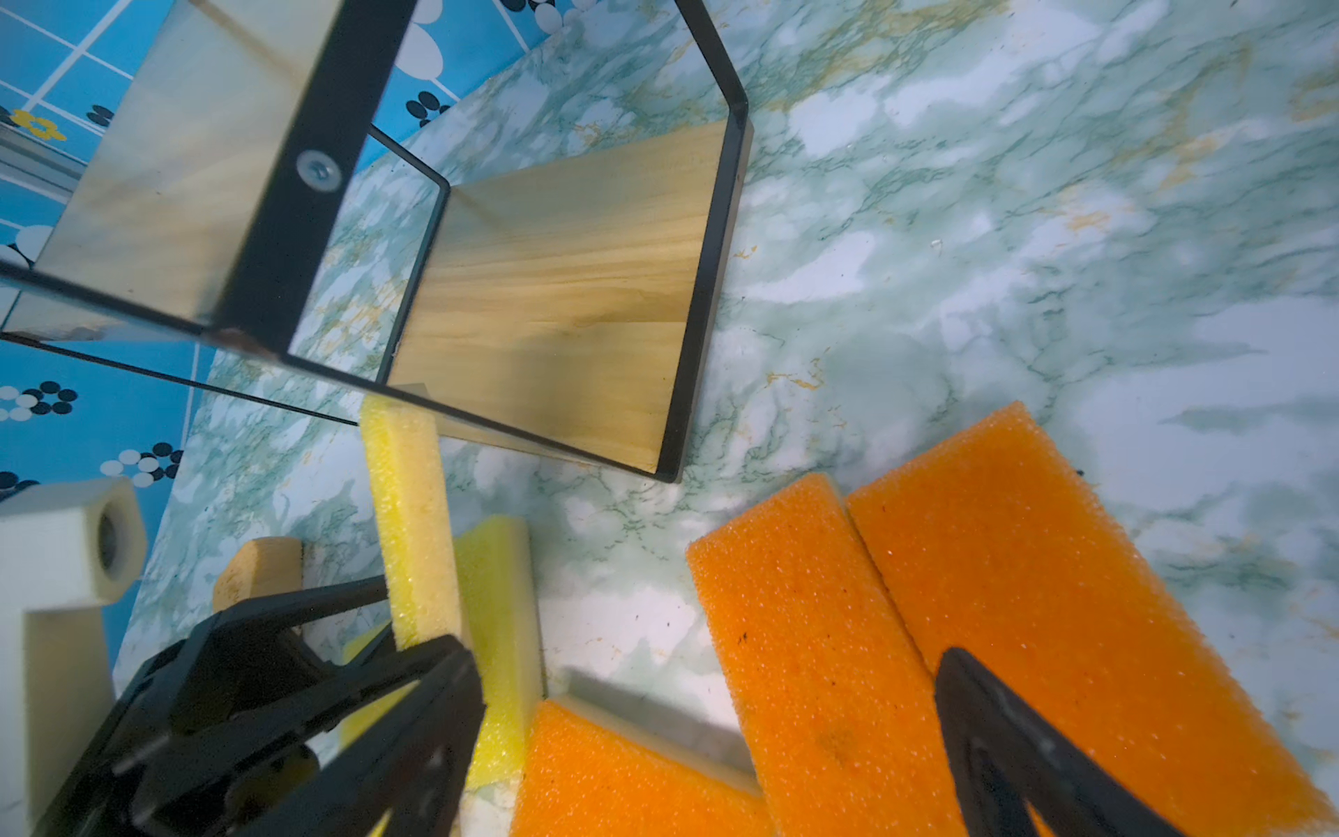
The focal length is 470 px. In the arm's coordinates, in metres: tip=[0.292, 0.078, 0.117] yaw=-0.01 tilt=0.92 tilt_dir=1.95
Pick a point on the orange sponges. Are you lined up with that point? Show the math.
Orange sponges: pixel (1015, 550)
Where the gripper would land if lowered straight down: (810, 639)
Gap right in the image ~ 0.068 m
Gap up in the image ~ 0.026 m
Image right, in the arm's axes = (cos(yaw), sin(yaw)) = (cos(-0.01), sin(-0.01)) = (1.000, -0.010)
Image up, in the arm's axes = (-sin(yaw), cos(yaw)) = (0.010, 1.000)
Move = gap right * image right + gap up * image up = 0.068 * (1.000, -0.010) + 0.026 * (0.010, 1.000) = (0.068, 0.025) m
New position = tip + move = (0.292, 0.078) + (0.068, 0.025) = (0.360, 0.103) m
Length of the move = sqrt(0.068**2 + 0.025**2) = 0.072 m
Lined up (within 0.02 m)? 0.072 >= 0.02, so no
